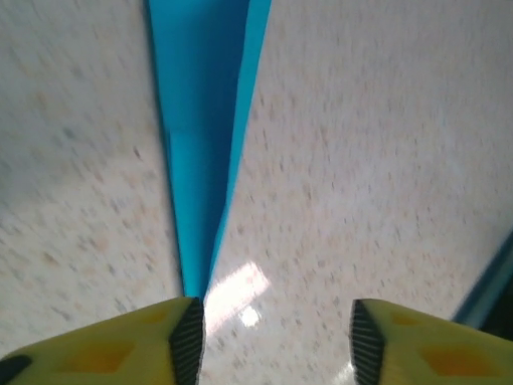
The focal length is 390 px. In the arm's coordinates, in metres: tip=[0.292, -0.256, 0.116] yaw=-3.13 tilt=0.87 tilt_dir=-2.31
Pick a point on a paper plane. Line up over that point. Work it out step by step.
Paper plane: pixel (206, 105)
Where the gripper would land: (130, 272)
Error right in the image ~ 0.033 m
Error up in the image ~ 0.083 m
Image right, in the arm's axes = (cos(yaw), sin(yaw)) = (cos(-3.13), sin(-3.13)) = (-1.000, -0.012)
Image up, in the arm's axes = (-sin(yaw), cos(yaw)) = (0.012, -1.000)
Move = error right * image right + error up * image up = 0.033 * (-1.000, -0.012) + 0.083 * (0.012, -1.000) = (-0.032, -0.083) m
Goal = tip + move = (0.292, -0.256) + (-0.032, -0.083) = (0.260, -0.339) m
Length of the move = sqrt((-0.032)**2 + (-0.083)**2) = 0.089 m
Lined up before the move (within 0.02 m)? 0.089 >= 0.02, so no
